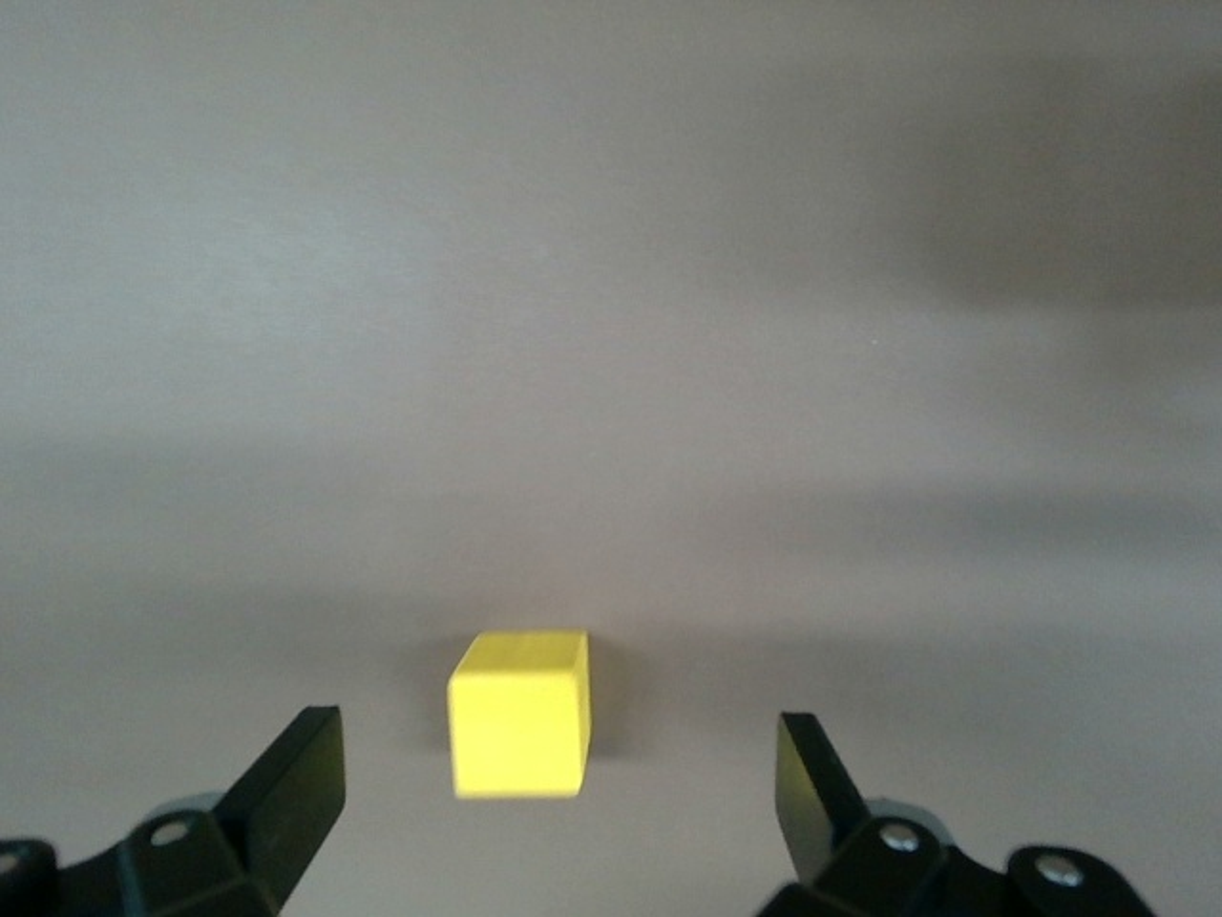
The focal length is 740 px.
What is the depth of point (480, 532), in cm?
32.5
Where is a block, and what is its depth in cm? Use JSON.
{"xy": [520, 686], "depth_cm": 28.3}
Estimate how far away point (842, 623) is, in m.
0.323
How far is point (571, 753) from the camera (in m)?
0.284
